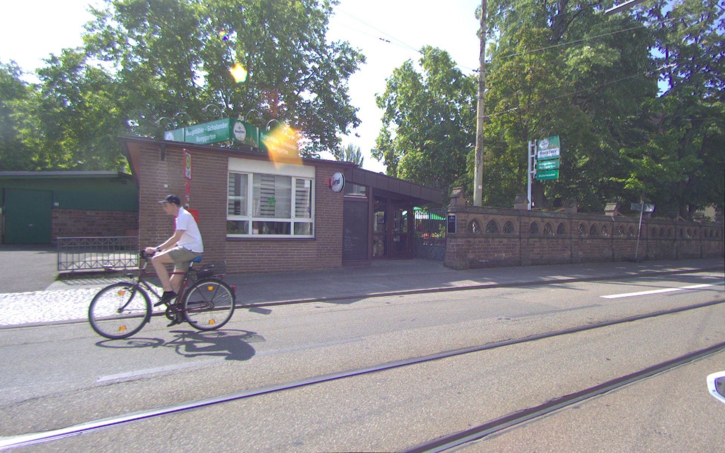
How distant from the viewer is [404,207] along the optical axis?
15.5 metres

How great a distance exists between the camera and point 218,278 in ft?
18.2

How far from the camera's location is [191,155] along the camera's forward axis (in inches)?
394

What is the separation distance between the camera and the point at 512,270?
13393 millimetres

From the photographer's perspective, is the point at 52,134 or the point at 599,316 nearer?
the point at 599,316

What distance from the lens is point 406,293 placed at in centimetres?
884

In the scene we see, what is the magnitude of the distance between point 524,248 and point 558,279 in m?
3.17

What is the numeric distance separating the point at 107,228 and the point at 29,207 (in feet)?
11.4

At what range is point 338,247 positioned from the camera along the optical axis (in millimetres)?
12324

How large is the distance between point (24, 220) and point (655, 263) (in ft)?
103

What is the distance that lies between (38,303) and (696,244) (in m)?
32.3

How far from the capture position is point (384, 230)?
15044 millimetres

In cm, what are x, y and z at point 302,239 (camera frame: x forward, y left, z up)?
(1167, 198, -32)

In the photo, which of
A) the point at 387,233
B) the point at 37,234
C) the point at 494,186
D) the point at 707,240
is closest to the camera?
the point at 387,233

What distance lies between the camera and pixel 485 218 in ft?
47.0

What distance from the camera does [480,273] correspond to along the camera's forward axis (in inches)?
480

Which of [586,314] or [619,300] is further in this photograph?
[619,300]

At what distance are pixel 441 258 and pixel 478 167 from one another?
404cm

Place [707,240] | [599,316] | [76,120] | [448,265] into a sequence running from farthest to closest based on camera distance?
[707,240], [76,120], [448,265], [599,316]

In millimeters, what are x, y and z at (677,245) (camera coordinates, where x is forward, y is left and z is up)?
(22722, -19057, -935)

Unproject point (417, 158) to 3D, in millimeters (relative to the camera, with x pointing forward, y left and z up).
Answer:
(40168, -5627, 7307)

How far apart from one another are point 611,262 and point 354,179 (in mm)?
13020

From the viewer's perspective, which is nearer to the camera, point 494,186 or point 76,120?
point 494,186
